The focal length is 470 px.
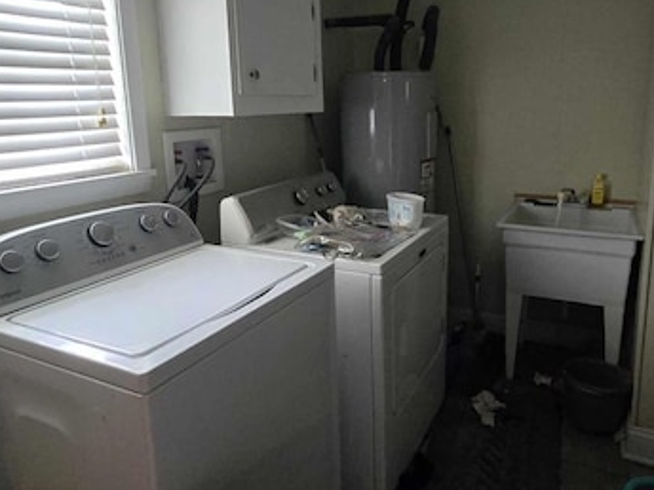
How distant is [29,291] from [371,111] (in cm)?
145

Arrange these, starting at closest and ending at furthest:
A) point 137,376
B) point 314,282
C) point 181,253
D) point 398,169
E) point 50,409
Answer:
point 137,376
point 50,409
point 314,282
point 181,253
point 398,169

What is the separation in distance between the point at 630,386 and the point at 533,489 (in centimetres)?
59

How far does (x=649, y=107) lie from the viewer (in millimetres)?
1866

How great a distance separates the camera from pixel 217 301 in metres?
1.10

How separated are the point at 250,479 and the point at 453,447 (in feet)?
3.48

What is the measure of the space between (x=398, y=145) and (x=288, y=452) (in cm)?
135

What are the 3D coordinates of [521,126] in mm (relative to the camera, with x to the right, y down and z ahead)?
(1057, -645, 2344)

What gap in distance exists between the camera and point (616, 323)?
195 cm

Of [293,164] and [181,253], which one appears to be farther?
[293,164]

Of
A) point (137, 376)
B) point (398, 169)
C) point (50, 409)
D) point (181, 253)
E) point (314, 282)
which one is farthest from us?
point (398, 169)

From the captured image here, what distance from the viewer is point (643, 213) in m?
1.82

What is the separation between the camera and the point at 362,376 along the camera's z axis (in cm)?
153

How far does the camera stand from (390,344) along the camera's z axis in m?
1.52

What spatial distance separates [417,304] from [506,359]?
935mm

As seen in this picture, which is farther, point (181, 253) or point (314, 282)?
point (181, 253)

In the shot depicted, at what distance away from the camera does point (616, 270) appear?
6.10 ft

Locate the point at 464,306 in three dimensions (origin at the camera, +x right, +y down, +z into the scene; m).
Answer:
(0.84, 0.35, 2.78)

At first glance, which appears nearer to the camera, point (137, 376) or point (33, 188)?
point (137, 376)

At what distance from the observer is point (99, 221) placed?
1321mm

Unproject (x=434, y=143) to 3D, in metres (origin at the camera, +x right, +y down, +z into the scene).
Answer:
(0.56, -0.52, 2.27)

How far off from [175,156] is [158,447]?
41.6 inches

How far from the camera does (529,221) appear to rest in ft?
7.92
